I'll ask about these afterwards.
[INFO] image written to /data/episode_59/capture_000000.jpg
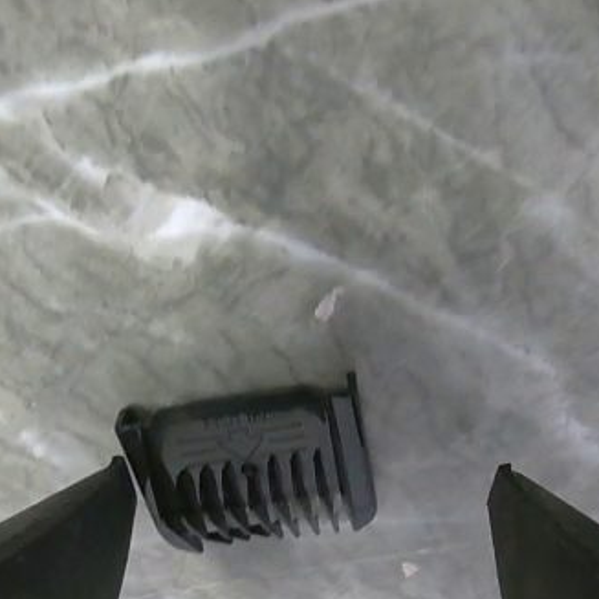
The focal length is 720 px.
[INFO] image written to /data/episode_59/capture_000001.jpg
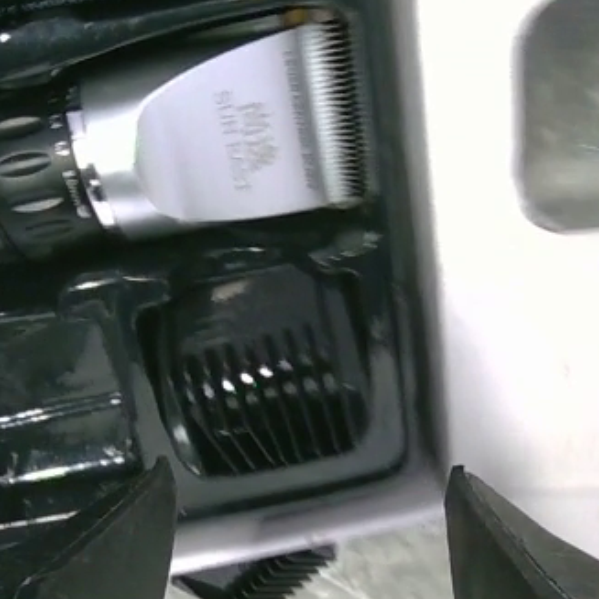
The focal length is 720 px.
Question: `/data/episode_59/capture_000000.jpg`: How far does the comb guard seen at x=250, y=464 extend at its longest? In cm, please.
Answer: About 4.9 centimetres.

